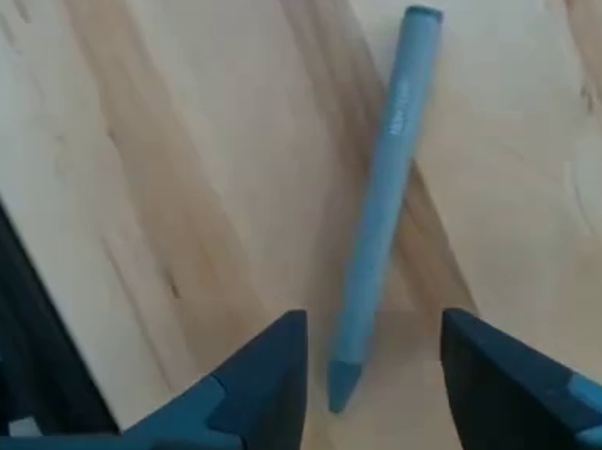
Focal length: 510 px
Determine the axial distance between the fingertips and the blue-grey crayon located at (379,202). 0.007 m
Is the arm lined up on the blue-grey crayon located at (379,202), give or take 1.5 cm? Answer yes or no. no
